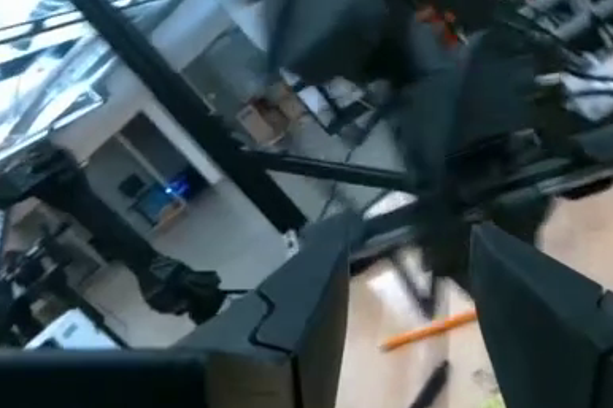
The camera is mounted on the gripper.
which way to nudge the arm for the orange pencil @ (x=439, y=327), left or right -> Right.
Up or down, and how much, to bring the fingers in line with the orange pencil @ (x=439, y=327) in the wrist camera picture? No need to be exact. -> Down by 27 cm.
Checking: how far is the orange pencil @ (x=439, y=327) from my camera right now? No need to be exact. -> Roughly 50 cm.
